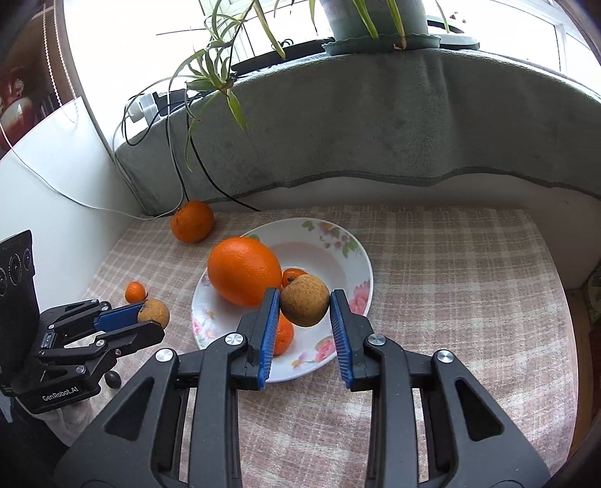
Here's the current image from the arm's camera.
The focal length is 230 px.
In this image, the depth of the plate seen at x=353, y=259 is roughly 20.8 cm.
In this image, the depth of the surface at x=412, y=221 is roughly 25.8 cm.
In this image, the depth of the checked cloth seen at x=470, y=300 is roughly 16.6 cm.
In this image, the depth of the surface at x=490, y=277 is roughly 17.2 cm.
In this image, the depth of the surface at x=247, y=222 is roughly 34.9 cm.
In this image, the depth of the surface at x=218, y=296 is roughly 22.9 cm.
